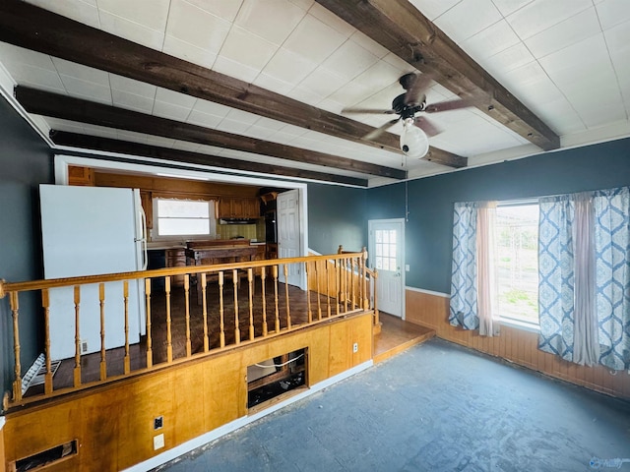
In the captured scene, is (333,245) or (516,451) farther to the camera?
(333,245)

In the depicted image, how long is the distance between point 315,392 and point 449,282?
2810mm

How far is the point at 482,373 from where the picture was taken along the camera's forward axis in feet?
10.9

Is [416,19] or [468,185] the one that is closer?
[416,19]

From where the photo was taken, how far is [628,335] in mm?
2697

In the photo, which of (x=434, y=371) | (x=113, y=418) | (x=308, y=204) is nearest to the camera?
(x=113, y=418)

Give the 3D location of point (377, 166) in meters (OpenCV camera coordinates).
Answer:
(1.11, -1.23, 4.53)

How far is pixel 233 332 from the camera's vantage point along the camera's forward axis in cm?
273

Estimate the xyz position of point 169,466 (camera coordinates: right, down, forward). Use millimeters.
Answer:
(-1150, 1828, 2029)

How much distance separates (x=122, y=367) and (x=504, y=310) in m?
4.68

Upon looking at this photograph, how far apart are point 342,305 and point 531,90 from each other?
2.97 metres

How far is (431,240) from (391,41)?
3.78 metres

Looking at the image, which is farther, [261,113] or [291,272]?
[291,272]

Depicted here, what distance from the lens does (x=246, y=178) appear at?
4.20 meters

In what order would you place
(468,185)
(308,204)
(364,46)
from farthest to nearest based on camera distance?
(308,204), (468,185), (364,46)

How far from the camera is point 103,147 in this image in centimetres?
300

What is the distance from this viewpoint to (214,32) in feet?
4.69

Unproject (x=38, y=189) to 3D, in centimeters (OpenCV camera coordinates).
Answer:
(-254, -43, 236)

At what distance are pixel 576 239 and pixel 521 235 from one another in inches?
25.5

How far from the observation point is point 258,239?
6.87m

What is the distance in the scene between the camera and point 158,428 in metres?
2.04

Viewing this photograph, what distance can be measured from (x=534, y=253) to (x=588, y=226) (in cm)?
71

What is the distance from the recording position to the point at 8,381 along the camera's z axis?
1716 millimetres
